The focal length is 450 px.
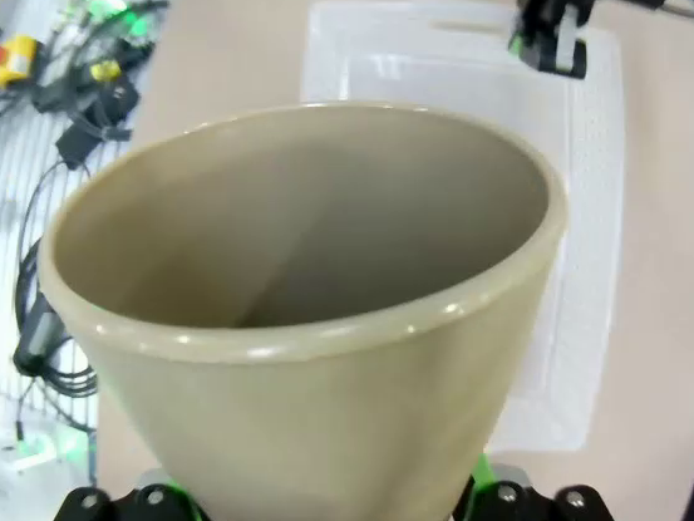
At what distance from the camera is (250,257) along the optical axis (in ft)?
0.40

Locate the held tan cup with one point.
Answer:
(304, 322)

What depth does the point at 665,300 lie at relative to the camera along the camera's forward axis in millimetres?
328

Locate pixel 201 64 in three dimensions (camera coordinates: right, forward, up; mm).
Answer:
(-138, 399, 191)

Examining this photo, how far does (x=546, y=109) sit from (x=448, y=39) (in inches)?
4.14

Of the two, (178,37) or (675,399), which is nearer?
(675,399)

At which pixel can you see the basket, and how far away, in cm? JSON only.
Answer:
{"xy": [590, 222], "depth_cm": 34.2}

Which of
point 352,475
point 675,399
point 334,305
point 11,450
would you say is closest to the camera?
point 352,475

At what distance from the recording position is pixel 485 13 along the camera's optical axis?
0.37 m

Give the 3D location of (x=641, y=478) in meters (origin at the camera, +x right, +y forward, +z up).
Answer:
(0.269, 0.317, -0.190)

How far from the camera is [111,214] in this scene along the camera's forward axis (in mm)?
88

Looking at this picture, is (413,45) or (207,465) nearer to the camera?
(207,465)

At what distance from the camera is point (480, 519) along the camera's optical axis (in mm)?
85

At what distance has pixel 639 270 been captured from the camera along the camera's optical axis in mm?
333

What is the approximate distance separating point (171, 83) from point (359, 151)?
36.6 centimetres

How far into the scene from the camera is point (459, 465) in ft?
0.25

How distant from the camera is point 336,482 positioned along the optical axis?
63 mm

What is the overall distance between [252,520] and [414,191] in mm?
83
